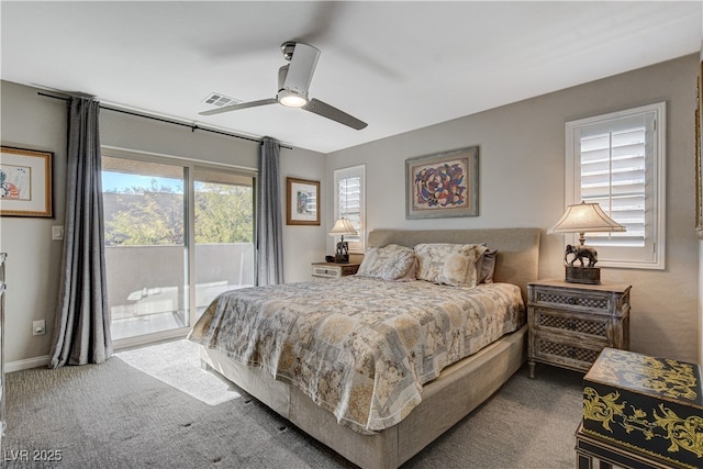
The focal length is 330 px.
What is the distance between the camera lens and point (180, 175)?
4.12m

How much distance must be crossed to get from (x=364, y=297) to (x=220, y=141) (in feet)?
10.2

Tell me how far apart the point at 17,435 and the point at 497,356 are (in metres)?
3.16

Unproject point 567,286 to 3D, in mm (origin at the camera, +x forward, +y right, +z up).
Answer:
(2637, 1708, -409)

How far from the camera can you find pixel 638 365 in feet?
4.77

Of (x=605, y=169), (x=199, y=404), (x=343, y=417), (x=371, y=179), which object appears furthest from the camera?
(x=371, y=179)

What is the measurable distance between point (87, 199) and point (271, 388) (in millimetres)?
2682

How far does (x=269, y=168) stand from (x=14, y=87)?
2580mm

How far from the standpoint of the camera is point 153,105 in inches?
140

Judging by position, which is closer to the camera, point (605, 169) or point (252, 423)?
point (252, 423)

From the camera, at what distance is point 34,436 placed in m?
2.02

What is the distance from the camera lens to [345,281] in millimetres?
3346

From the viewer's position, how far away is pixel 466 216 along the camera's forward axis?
389cm

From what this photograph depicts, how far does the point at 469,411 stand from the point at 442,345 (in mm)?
533

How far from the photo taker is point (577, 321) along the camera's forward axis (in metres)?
2.61

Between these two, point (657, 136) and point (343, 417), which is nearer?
point (343, 417)

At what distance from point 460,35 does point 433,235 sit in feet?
7.32

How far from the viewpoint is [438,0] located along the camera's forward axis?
6.46ft

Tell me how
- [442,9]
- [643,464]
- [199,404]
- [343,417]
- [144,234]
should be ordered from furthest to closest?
1. [144,234]
2. [199,404]
3. [442,9]
4. [343,417]
5. [643,464]

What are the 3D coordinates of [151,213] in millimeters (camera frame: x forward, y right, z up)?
(3895, -2343, 244)

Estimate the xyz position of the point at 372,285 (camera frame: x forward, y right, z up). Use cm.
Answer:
(314, 20, -48)

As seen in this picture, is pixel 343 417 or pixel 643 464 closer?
pixel 643 464

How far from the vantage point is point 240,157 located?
4.57 metres
